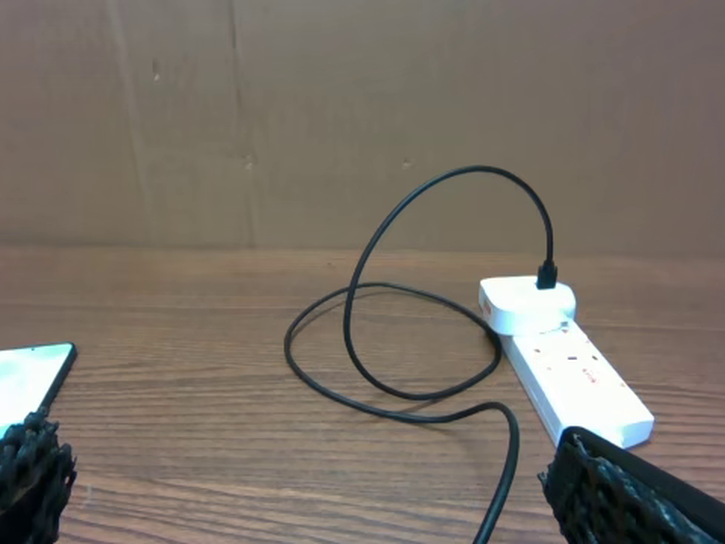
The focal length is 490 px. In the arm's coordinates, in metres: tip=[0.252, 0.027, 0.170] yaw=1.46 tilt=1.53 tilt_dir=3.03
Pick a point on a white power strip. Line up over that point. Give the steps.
White power strip: pixel (579, 392)
Spot straight below the gripper: below the picture
Gap right in the picture ≈ 0.174 m
Gap up in the picture ≈ 0.194 m
Picture right, in the arm's axes = (cos(yaw), sin(yaw)) = (cos(1.46), sin(1.46)) = (0.111, 0.994)
Picture up, in the arm's axes = (-sin(yaw), cos(yaw)) = (-0.994, 0.111)
Move = gap right * picture right + gap up * picture up = 0.174 * (0.111, 0.994) + 0.194 * (-0.994, 0.111) = (-0.174, 0.194) m
Goal = tip + move = (0.252, 0.027) + (-0.174, 0.194) = (0.078, 0.221) m
Distance to move = sqrt((-0.174)^2 + 0.194^2) = 0.261 m
Lined up before the move (within 0.02 m)? 0.261 >= 0.02, so no
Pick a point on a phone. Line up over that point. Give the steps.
Phone: pixel (14, 384)
Spot straight below the gripper: below the picture
Gap right in the picture ≈ -0.253 m
Gap up in the picture ≈ 0.241 m
Picture right, in the arm's axes = (cos(yaw), sin(yaw)) = (cos(1.46), sin(1.46)) = (0.111, 0.994)
Picture up, in the arm's axes = (-sin(yaw), cos(yaw)) = (-0.994, 0.111)
Move = gap right * picture right + gap up * picture up = -0.253 * (0.111, 0.994) + 0.241 * (-0.994, 0.111) = (-0.268, -0.225) m
Goal = tip + move = (0.252, 0.027) + (-0.268, -0.225) = (-0.016, -0.198) m
Distance to move = sqrt((-0.268)^2 + (-0.225)^2) = 0.350 m
Lined up before the move (within 0.02 m)? 0.350 >= 0.02, so no
